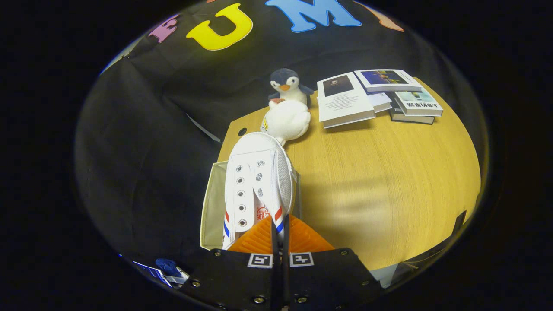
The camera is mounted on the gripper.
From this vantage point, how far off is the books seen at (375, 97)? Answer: 34.0 cm
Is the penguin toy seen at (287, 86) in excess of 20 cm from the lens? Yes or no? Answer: Yes
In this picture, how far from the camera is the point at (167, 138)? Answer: 72.0 cm
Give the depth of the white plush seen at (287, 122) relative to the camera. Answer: 43.6 cm
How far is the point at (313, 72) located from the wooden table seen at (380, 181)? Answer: 64.9 cm
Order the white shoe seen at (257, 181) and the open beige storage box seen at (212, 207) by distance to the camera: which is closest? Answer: The white shoe
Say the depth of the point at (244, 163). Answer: 15.6 cm
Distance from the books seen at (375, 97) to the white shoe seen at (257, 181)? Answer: 46.5 cm
